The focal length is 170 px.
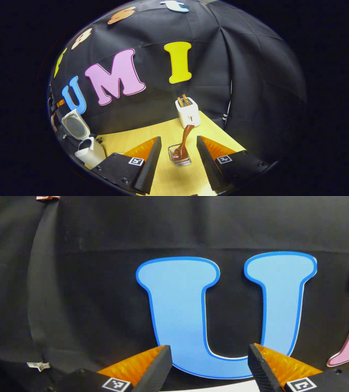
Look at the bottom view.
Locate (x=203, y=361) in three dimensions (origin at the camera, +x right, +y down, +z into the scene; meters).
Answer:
(0.047, 0.149, 0.290)

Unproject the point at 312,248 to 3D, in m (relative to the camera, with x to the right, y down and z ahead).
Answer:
(0.209, -0.075, 0.177)

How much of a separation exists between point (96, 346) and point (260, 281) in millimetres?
454

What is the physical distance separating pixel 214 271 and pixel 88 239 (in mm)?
313

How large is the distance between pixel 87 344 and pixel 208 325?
389 mm

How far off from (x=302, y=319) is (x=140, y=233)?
13.23 inches

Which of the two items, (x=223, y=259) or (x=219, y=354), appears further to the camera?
(x=219, y=354)

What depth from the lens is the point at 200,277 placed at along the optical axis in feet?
0.84

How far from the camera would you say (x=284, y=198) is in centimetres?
17.4

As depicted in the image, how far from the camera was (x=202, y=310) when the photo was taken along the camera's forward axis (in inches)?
10.57

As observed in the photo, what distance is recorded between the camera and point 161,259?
27.5cm

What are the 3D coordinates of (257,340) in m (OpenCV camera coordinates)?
(0.137, 0.096, 0.247)

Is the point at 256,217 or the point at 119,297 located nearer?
the point at 256,217

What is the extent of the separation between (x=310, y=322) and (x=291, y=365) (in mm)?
185

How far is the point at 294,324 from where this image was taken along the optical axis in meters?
0.21

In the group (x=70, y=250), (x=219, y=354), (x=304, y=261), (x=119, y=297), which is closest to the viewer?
(x=304, y=261)

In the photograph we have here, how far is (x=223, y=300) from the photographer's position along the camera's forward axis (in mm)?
252

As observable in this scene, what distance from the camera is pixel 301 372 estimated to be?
0.07m

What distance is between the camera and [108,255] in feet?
1.06

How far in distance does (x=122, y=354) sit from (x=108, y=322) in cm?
9.9

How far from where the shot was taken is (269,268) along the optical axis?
211 millimetres

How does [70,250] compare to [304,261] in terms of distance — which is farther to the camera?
[70,250]

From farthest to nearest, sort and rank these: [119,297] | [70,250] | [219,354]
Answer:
[70,250]
[119,297]
[219,354]
